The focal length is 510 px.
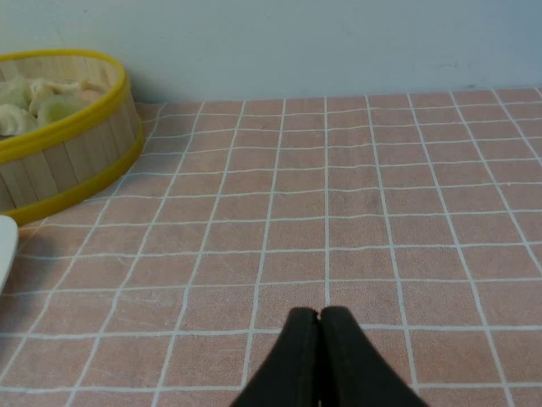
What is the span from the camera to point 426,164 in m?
0.469

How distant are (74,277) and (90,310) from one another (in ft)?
0.139

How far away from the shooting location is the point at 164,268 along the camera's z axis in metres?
0.384

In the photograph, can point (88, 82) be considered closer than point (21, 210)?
No

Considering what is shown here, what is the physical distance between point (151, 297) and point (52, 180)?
160mm

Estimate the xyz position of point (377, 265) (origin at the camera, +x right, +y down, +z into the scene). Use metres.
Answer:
(0.076, 0.044, 0.359)

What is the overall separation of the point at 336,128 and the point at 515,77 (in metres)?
0.222

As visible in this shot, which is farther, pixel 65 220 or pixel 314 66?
pixel 314 66

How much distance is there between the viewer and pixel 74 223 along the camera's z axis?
44.7 cm

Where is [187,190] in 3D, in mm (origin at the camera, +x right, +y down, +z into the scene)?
(-76, -12, 473)

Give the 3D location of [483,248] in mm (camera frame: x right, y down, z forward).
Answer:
(153, 33, 363)

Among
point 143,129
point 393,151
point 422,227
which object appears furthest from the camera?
point 143,129

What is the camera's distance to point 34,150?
43.0 cm

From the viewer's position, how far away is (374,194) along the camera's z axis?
17.22 inches

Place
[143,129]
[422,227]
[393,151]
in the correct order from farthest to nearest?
[143,129] > [393,151] > [422,227]

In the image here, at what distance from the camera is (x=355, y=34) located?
0.570m

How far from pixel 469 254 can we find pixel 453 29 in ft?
1.002

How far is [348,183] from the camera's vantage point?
454 mm

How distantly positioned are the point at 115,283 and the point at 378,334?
0.626 feet

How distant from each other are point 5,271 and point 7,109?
0.230 m

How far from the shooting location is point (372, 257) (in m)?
0.368

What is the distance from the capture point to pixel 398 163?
0.476 m

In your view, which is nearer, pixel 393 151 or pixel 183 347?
pixel 183 347
